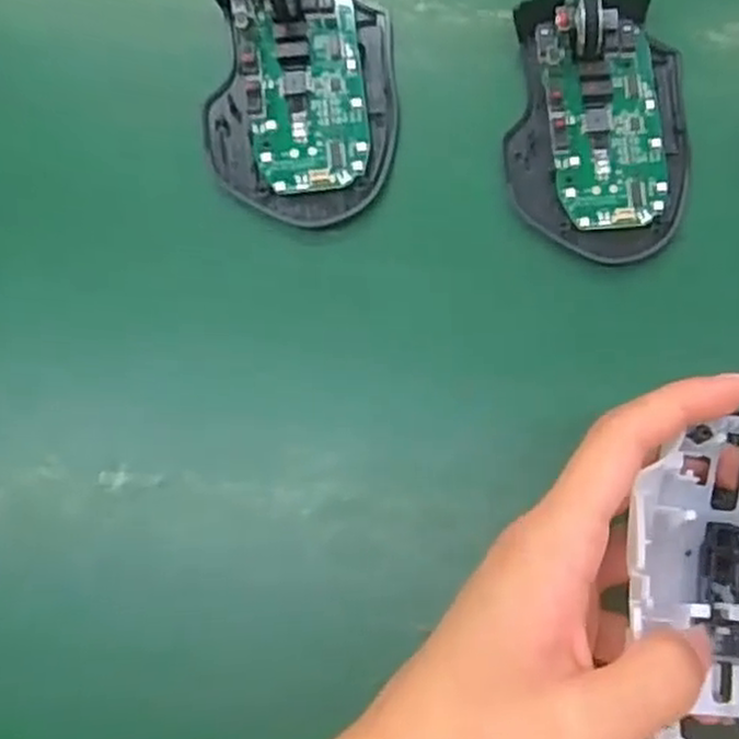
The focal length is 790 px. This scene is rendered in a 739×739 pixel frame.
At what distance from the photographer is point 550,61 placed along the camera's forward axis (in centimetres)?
31.7

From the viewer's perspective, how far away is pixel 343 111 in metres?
0.336

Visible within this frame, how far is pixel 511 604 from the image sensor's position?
20.4 cm

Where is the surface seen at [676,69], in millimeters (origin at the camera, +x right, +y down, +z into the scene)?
(131, -127, 317)

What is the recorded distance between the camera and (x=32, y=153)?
1.245ft

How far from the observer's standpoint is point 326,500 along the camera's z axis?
305mm

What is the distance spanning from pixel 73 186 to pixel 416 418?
182 millimetres

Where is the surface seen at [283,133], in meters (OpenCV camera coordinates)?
(-0.027, -0.093, 0.338)

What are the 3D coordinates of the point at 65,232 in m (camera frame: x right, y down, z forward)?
(-0.118, -0.056, 0.380)

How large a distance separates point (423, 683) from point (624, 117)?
231mm

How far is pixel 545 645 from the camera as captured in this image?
7.60 inches

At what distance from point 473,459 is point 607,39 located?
0.591 ft

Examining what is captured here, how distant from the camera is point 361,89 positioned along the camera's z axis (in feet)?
1.107

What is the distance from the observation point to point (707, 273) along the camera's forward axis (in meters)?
0.301

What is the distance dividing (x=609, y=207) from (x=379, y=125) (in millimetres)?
100

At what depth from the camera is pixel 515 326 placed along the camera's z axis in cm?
31.9
